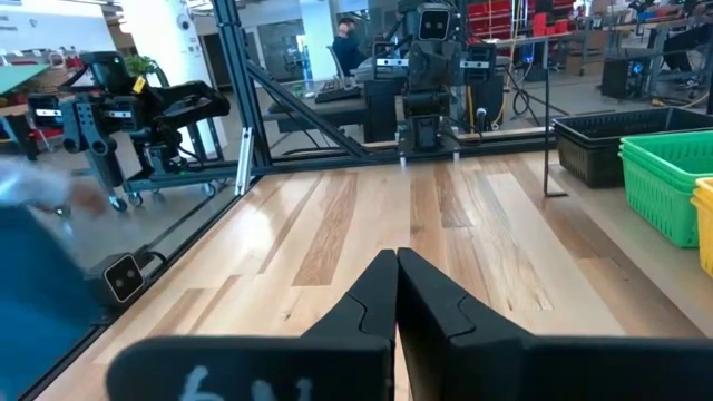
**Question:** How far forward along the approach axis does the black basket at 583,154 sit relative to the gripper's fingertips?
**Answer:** approx. 34.5 cm

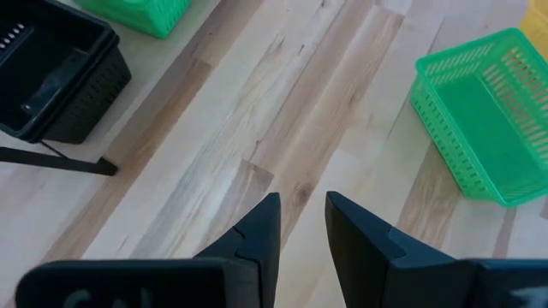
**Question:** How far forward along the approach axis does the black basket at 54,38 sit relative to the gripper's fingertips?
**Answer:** approx. 21.9 cm

